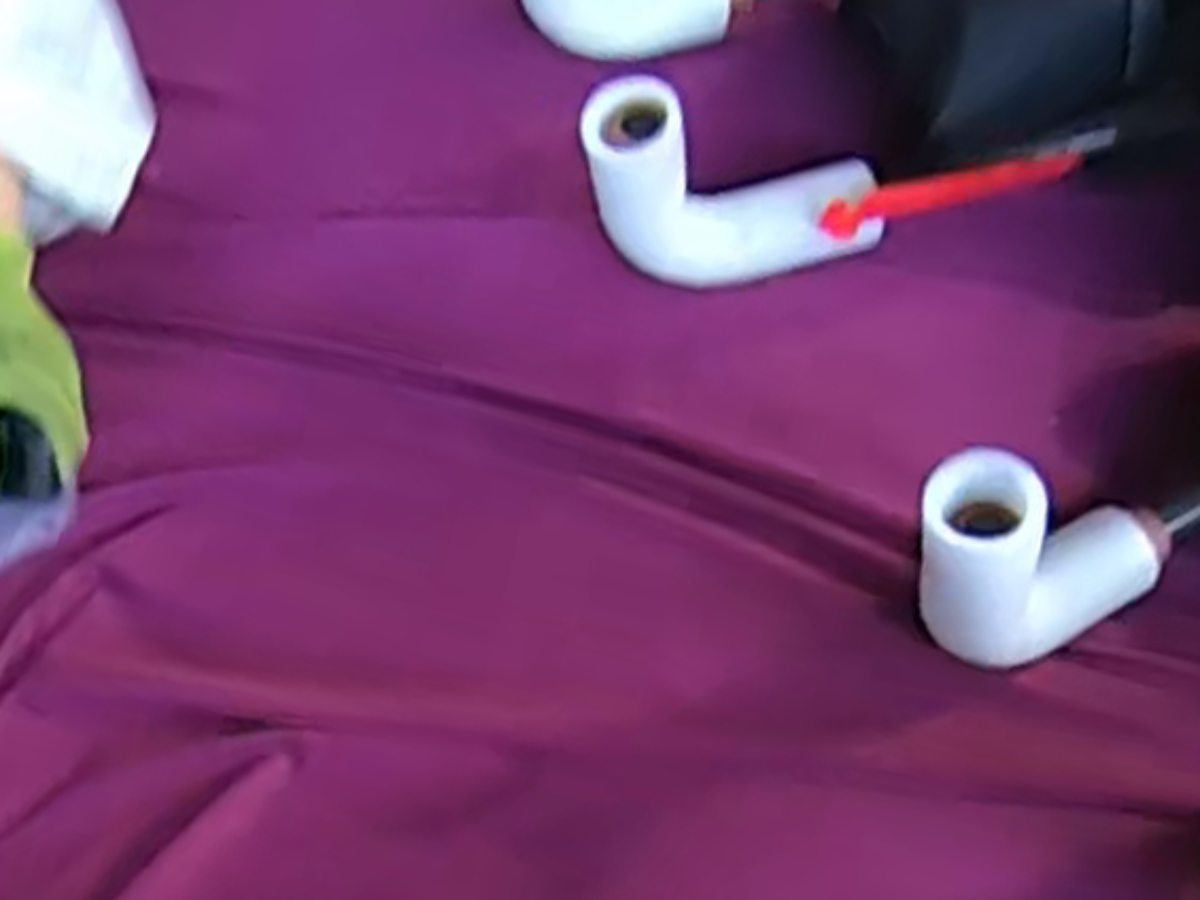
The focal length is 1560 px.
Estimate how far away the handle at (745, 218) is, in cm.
84.7
